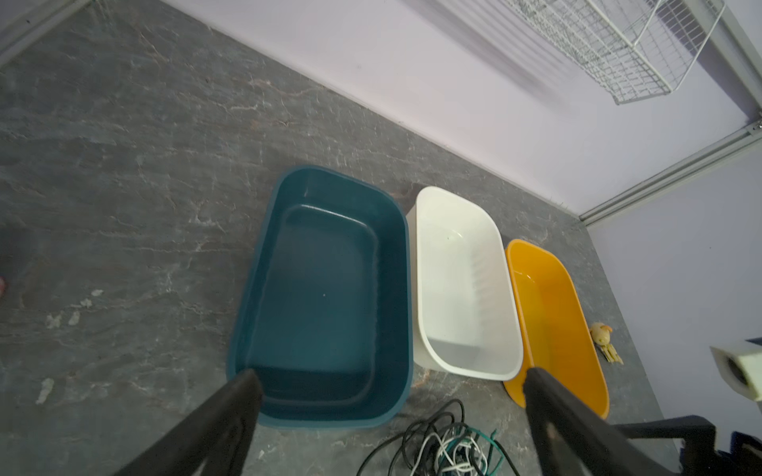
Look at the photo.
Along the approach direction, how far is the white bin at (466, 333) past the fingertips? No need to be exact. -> 9 inches.
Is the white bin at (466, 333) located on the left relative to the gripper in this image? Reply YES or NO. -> NO.
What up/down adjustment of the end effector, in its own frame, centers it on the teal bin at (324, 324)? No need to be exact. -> Down 5 inches.
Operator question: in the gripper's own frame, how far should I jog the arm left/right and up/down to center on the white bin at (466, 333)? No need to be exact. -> Right 5 inches / down 8 inches.
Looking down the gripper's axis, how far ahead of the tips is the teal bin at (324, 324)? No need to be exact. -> 7 inches.
